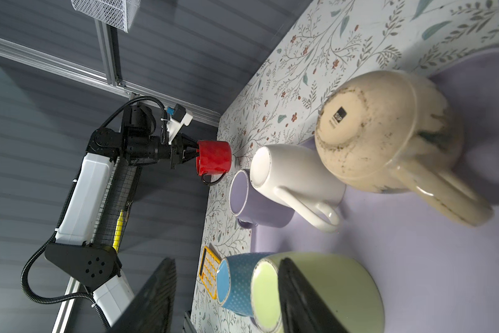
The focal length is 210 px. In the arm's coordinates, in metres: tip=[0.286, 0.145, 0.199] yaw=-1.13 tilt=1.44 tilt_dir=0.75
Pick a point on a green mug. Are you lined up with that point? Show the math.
Green mug: pixel (340, 280)
Going straight down, the gripper lands at: (458, 302)
Offset right in the picture ≈ -0.062 m
Offset up in the picture ≈ 0.024 m
Picture right, in the arm's axes = (cos(yaw), sin(yaw)) = (cos(-1.13), sin(-1.13)) = (0.427, -0.904)
Picture up, in the arm's axes = (-sin(yaw), cos(yaw)) = (0.904, 0.427)
Move = offset right × picture right + offset up × picture up = -0.062 × (0.427, -0.904) + 0.024 × (0.904, 0.427) = (-0.005, 0.066) m
New position = tip + move = (0.286, 0.145) + (-0.005, 0.066) = (0.281, 0.211) m
Distance to move = √((-0.005)² + 0.066²) = 0.066 m
Lined up (within 0.02 m)? 0.066 ≥ 0.02, so no
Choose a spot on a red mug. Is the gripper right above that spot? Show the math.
Red mug: pixel (214, 160)
Going straight down, the gripper lands at: (458, 302)
Offset right in the picture ≈ -0.283 m
Offset up in the picture ≈ 0.325 m
Picture right, in the arm's axes = (cos(yaw), sin(yaw)) = (cos(-1.13), sin(-1.13)) = (0.427, -0.904)
Picture up, in the arm's axes = (-sin(yaw), cos(yaw)) = (0.904, 0.427)
Move = offset right × picture right + offset up × picture up = -0.283 × (0.427, -0.904) + 0.325 × (0.904, 0.427) = (0.173, 0.395) m
New position = tip + move = (0.286, 0.145) + (0.173, 0.395) = (0.459, 0.540) m
Distance to move = √(0.173² + 0.395²) = 0.431 m
Lined up (within 0.02 m)? 0.431 ≥ 0.02, so no
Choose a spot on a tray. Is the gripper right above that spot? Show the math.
Tray: pixel (453, 274)
Going straight down, the gripper lands at: (458, 302)
Offset right in the picture ≈ 0.007 m (as if seen from straight overhead; perspective puts the point's pixel left of the landing spot)
Offset up in the picture ≈ 0.015 m
Picture right, in the arm's axes = (cos(yaw), sin(yaw)) = (cos(-1.13), sin(-1.13)) = (0.427, -0.904)
Picture up, in the arm's axes = (-sin(yaw), cos(yaw)) = (0.904, 0.427)
Move = offset right × picture right + offset up × picture up = 0.007 × (0.427, -0.904) + 0.015 × (0.904, 0.427) = (0.017, 0.000) m
New position = tip + move = (0.286, 0.145) + (0.017, 0.000) = (0.303, 0.145) m
Distance to move = √(0.017² + 0.000²) = 0.017 m
Lined up (within 0.02 m)? 0.017 < 0.02, so yes
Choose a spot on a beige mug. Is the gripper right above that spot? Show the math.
Beige mug: pixel (389, 131)
Going straight down, the gripper lands at: (458, 302)
Offset right in the picture ≈ 0.055 m (as if seen from straight overhead; perspective puts the point's pixel left of the landing spot)
Offset up in the picture ≈ 0.080 m
Picture right, in the arm's axes = (cos(yaw), sin(yaw)) = (cos(-1.13), sin(-1.13)) = (0.427, -0.904)
Picture up, in the arm's axes = (-sin(yaw), cos(yaw)) = (0.904, 0.427)
Move = offset right × picture right + offset up × picture up = 0.055 × (0.427, -0.904) + 0.080 × (0.904, 0.427) = (0.096, -0.016) m
New position = tip + move = (0.286, 0.145) + (0.096, -0.016) = (0.382, 0.129) m
Distance to move = √(0.096² + (-0.016)²) = 0.097 m
Lined up (within 0.02 m)? 0.097 ≥ 0.02, so no
